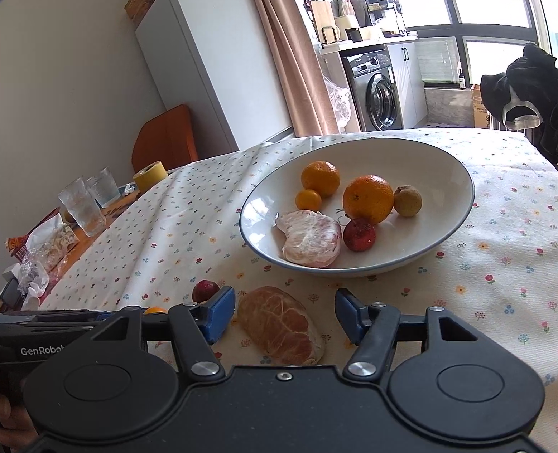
Q: please estimate depth for pixel [291, 265]
Report lengths in m.
A: 0.17
Q: Range to pixel [250, 141]? Report lengths in m.
A: 1.09
Q: What's the extra depth of pixel [301, 37] beyond pixel [370, 145]? Report lengths in m.
A: 0.74
Q: More than 0.5 metres between the camera and pixel [291, 91]? Answer yes or no.
A: Yes
Q: Compute the depth of pixel [499, 120] in camera coordinates. Report lengths in m.
A: 0.71
Q: Checking: how far is pixel [234, 63] from my camera right now? Report lengths in m.
A: 0.94
Q: Distance between pixel [291, 265] and pixel [499, 120] please
Report lengths in m.
A: 1.09
